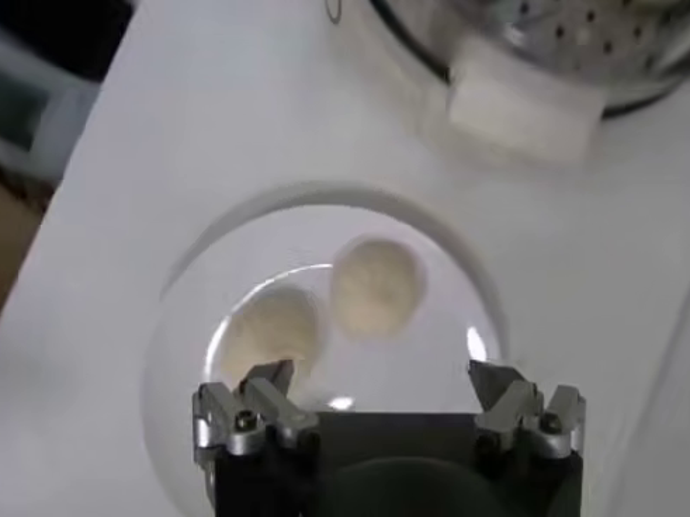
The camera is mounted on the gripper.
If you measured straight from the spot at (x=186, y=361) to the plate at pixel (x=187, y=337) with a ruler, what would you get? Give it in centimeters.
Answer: 1.9 centimeters
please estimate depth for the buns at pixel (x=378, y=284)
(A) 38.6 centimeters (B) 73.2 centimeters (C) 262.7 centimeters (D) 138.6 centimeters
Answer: A
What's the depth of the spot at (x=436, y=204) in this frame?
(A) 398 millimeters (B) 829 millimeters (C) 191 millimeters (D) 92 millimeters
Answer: A
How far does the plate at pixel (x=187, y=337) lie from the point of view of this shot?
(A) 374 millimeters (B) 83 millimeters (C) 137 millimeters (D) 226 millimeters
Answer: A
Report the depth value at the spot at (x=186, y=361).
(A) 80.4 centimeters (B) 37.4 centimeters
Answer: B
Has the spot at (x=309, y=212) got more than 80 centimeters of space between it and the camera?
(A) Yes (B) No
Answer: B
